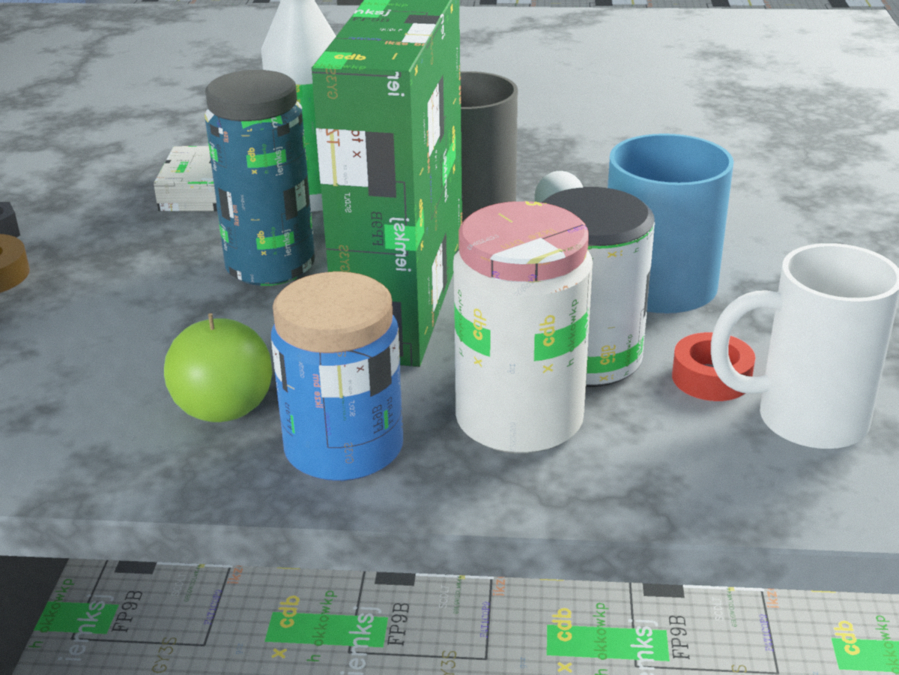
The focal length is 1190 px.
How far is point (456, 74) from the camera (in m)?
0.83
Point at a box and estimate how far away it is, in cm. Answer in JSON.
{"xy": [393, 155], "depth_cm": 70.5}
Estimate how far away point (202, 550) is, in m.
0.67
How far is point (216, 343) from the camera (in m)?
0.71
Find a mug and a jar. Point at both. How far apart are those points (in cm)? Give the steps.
Mug: at (819, 343), depth: about 67.2 cm
Jar: at (260, 176), depth: about 82.4 cm
Gap across the image: about 35.9 cm
Depth gap = 82.4 - 67.2 = 15.2 cm
Distance = sqrt(gap across the image^2 + depth gap^2) = sqrt(35.9^2 + 15.2^2) = 39.0 cm
